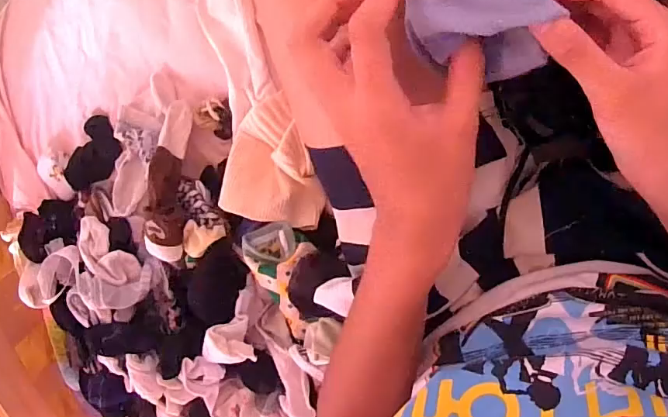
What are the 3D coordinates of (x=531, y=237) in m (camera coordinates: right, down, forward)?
(0.146, 0.024, 0.335)

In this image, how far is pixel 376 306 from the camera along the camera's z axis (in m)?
0.319

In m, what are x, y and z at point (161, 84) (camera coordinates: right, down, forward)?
(-0.223, -0.145, 0.558)

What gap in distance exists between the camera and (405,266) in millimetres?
288

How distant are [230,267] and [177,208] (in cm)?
9.3

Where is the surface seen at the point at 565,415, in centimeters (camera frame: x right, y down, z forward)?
(13.3, 13.3, 25.0)

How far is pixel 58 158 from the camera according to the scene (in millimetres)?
677

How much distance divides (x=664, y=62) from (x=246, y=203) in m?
0.434

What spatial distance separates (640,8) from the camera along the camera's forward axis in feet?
0.586

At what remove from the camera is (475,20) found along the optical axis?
0.208 metres

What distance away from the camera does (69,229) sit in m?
0.675

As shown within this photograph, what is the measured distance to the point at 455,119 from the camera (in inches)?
9.27

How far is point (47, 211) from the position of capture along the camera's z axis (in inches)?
27.52

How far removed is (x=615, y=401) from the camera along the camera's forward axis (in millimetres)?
237
